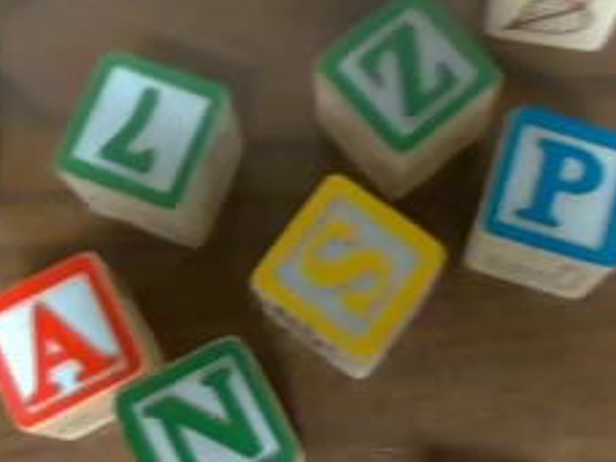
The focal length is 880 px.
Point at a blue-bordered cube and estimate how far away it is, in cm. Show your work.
Location: (555, 217)
Opposite edges: (534, 288), (586, 123)
Apparent span = sqrt((586 - 534)^2 + (288 - 123)^2) = 173 px
Actual span ≈ 3.8 cm
Distance from the camera = focal length * actual span / apparent span = 880 * 3.8 / 173 = 19.3 cm
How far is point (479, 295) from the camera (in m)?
0.214
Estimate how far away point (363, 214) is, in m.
0.186
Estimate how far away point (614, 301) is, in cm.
21.3
